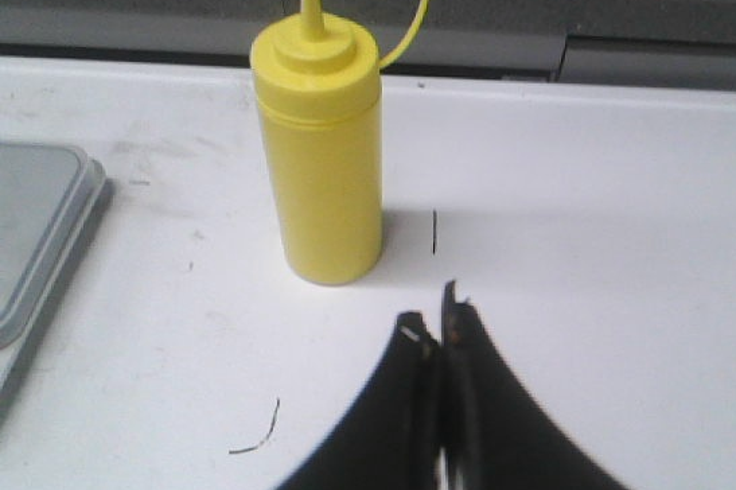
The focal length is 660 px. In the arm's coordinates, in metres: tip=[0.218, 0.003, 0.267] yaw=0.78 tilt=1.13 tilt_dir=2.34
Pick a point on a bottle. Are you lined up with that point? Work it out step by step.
Bottle: pixel (320, 160)
Where the gripper would land if lowered straight down: below the picture
Gap right in the picture ≈ -0.053 m
Gap up in the picture ≈ 0.174 m
Picture right, in the arm's axes = (cos(yaw), sin(yaw)) = (cos(0.78), sin(0.78)) = (0.711, 0.703)
Picture up, in the arm's axes = (-sin(yaw), cos(yaw)) = (-0.703, 0.711)
Move = gap right × picture right + gap up × picture up = -0.053 × (0.711, 0.703) + 0.174 × (-0.703, 0.711) = (-0.160, 0.086) m
Goal = tip + move = (0.218, 0.003) + (-0.160, 0.086) = (0.058, 0.089) m
Length of the move = √((-0.160)² + 0.086²) = 0.182 m
Lined up (within 0.02 m)? 0.182 ≥ 0.02, so no
